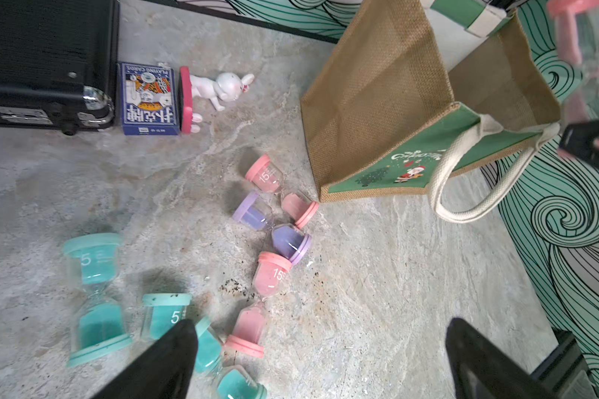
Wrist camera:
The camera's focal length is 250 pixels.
Operator: How far do the fingertips need to slide left or right to match up with the bag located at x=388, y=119 (cm)?
Robot: Right: 7.5 cm.
Operator: Please say whether the white rabbit figurine lies to the right of the robot's hand. Reply YES or NO.
Robot: NO.
Operator: Report the distance the bag lies ahead of the fingertips along the gripper's heading. Give it in cm.
Robot: 21.3 cm.
